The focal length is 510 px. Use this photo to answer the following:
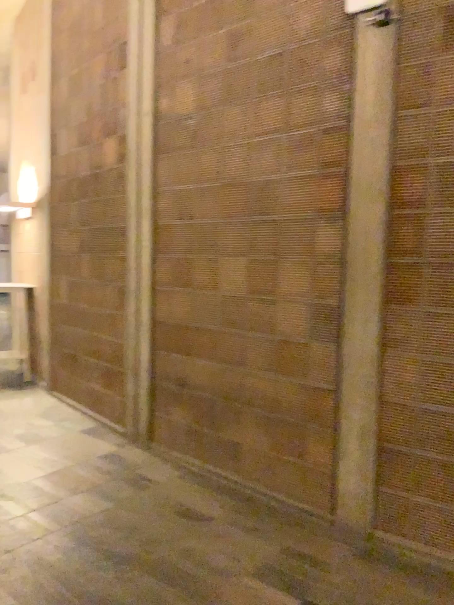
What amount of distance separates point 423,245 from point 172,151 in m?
2.02

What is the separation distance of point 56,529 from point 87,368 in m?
2.21

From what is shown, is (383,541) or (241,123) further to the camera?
(241,123)

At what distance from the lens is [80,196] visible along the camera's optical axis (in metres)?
4.99

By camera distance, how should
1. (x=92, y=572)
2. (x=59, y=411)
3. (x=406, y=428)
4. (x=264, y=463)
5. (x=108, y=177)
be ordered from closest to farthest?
(x=92, y=572) < (x=406, y=428) < (x=264, y=463) < (x=108, y=177) < (x=59, y=411)

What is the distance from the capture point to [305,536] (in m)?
2.83

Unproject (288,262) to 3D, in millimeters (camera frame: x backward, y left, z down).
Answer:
(-3111, -373, -236)

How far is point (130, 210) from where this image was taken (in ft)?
13.5

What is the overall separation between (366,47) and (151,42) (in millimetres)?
1910

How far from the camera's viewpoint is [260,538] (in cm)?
279

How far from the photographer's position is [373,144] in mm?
2695

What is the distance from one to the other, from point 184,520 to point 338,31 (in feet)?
9.60

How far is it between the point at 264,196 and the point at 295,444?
5.16 ft

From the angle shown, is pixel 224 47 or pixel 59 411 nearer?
pixel 224 47

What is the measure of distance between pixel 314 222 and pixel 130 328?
1.92 metres

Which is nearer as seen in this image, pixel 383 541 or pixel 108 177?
pixel 383 541

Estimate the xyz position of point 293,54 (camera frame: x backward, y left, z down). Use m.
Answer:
(-3.03, -0.39, -1.48)

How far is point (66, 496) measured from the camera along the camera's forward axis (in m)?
3.21

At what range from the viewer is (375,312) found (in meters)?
2.75

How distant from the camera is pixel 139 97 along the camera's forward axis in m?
4.01

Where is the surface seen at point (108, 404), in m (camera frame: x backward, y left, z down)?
(-4.58, 1.08, 0.94)

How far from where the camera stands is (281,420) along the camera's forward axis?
321 centimetres

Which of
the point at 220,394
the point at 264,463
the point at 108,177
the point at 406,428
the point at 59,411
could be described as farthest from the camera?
the point at 59,411
